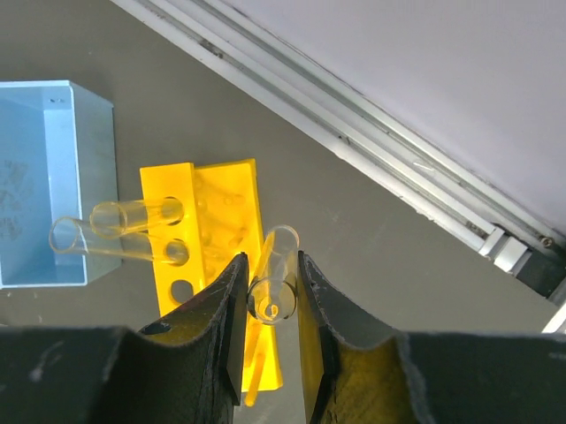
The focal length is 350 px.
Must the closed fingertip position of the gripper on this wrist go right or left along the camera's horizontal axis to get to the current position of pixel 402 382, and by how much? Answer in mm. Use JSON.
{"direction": "right", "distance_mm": 16}

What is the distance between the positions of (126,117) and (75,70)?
70 mm

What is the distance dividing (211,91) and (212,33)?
2.61 inches

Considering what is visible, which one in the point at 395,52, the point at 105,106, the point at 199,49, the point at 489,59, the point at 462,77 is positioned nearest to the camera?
the point at 489,59

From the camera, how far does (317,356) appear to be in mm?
81

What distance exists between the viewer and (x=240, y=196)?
335mm

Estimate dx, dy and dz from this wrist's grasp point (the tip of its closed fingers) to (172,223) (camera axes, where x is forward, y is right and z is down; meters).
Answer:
(0.110, -0.079, -0.013)

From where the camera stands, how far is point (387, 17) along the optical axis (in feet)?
0.70

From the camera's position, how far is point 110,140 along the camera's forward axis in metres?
0.34

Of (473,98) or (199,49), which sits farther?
(199,49)

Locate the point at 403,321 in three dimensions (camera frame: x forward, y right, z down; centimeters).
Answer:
(35.4, 12.4, 11.0)

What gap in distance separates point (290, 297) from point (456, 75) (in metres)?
0.20

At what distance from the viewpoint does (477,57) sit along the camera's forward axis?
19.9 centimetres

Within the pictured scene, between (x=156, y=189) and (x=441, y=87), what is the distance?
22.5 centimetres

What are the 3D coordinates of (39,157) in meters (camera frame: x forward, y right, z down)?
(0.336, -0.239, -0.056)

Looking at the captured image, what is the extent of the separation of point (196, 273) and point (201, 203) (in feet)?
0.30

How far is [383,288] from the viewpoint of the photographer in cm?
35.2

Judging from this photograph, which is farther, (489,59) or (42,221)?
(42,221)

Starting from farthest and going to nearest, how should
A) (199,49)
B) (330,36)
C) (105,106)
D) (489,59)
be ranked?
(199,49), (105,106), (330,36), (489,59)

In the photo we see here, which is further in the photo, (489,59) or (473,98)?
(473,98)

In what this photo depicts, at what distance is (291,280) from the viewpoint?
0.13 meters

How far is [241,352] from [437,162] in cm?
34.3

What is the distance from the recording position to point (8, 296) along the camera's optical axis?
36.8cm

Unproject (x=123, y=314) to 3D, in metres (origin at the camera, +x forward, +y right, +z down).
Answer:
(0.364, -0.169, 0.106)

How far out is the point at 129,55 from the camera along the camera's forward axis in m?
0.34

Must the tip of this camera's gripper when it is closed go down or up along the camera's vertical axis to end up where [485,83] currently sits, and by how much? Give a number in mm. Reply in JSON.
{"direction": "up", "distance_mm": 103}

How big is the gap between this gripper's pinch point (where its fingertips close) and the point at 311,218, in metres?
0.20
